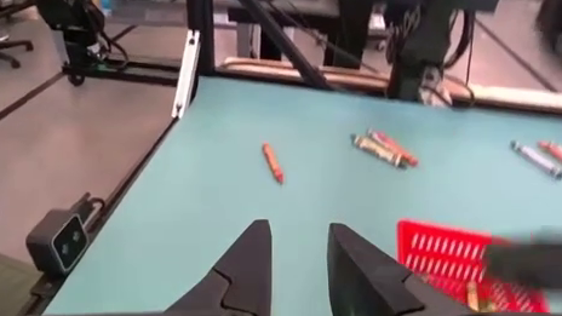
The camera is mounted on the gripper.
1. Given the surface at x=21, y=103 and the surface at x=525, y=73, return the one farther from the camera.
The surface at x=525, y=73 lies farther out.
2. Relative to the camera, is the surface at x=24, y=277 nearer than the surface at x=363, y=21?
yes
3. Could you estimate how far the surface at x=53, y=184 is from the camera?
Roughly 68.2 in.
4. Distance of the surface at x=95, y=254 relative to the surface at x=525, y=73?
Around 143.7 in.
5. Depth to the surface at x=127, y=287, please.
Around 14.0 in.
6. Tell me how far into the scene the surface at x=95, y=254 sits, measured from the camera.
Roughly 15.1 in from the viewpoint.
